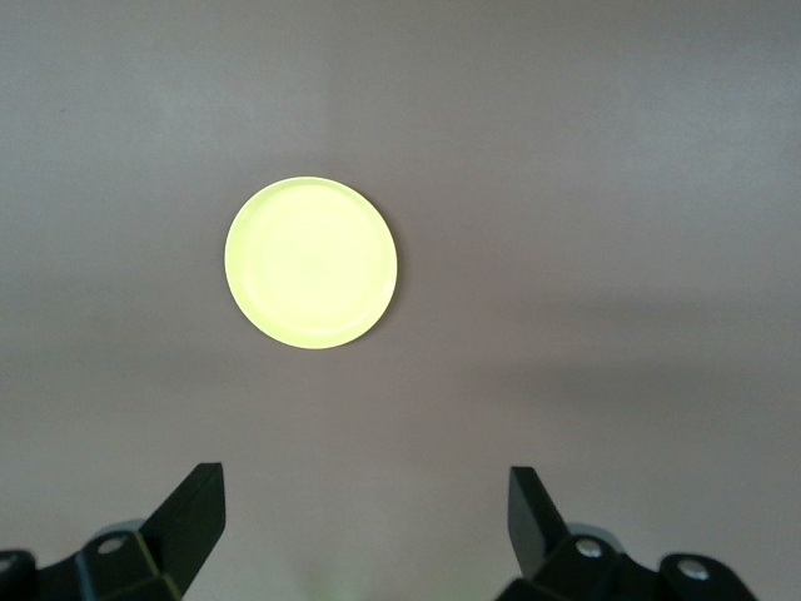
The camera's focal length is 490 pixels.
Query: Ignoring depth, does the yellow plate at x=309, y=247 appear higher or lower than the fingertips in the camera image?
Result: higher
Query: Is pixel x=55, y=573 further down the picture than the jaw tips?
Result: yes
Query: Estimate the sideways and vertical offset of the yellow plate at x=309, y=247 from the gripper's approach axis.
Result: 8.8 cm to the left, then 7.7 cm up
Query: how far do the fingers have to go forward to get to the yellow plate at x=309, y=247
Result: 37.5 cm
